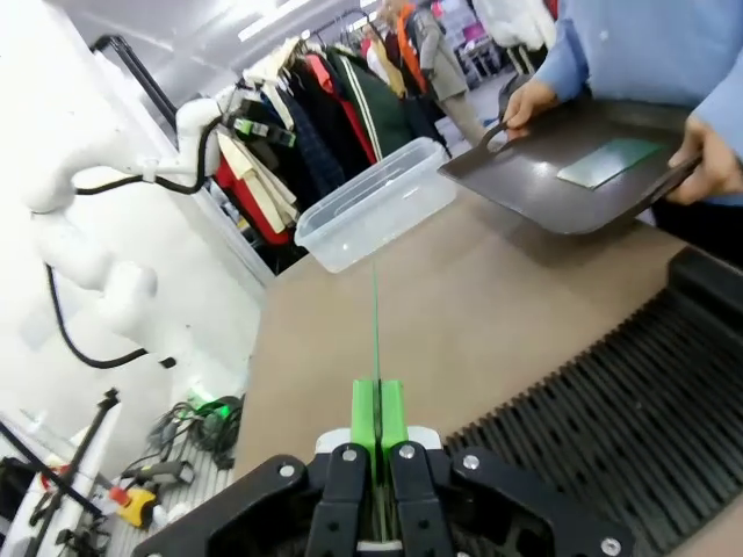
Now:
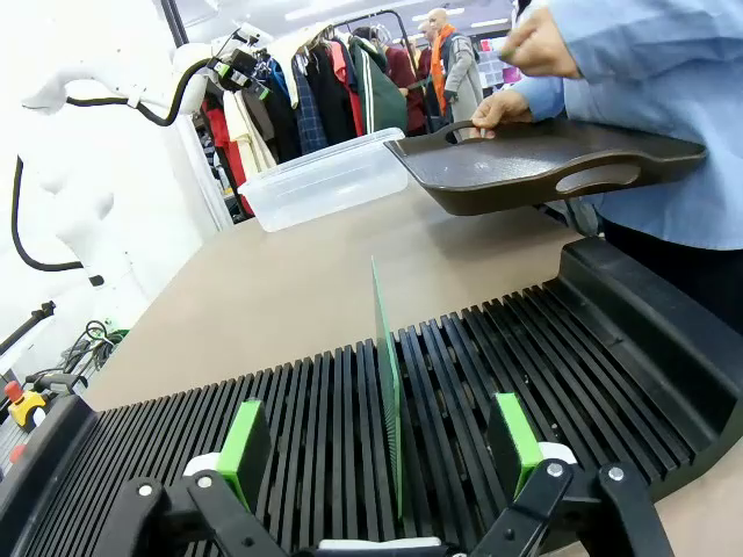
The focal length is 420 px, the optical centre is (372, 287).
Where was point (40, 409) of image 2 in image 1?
[155, 504]
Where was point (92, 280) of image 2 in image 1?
[163, 363]
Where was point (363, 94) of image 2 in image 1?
[356, 100]
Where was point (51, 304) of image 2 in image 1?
[113, 391]
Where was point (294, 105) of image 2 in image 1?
[290, 127]
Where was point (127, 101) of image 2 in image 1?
[142, 178]
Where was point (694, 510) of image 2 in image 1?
out of view
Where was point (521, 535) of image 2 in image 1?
on the gripper
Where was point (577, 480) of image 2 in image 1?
on the gripper
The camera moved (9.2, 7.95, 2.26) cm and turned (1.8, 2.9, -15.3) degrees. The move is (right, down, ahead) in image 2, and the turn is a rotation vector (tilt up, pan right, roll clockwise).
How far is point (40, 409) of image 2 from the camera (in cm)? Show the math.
Same point in image 1: (155, 504)
Lens distortion: too large to triangulate
Depth by eye ≈ 61.2 cm
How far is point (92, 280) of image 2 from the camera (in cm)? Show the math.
Same point in image 1: (163, 363)
Lens distortion: too large to triangulate
Depth by eye ≈ 83.8 cm
